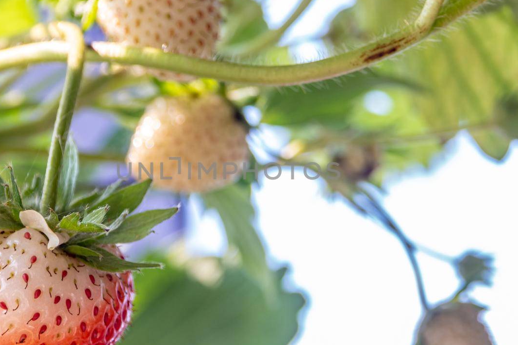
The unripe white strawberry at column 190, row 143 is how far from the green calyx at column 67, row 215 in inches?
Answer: 2.6 in
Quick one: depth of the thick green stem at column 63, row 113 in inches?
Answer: 6.3 in
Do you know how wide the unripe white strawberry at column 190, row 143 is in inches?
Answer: 0.9 in
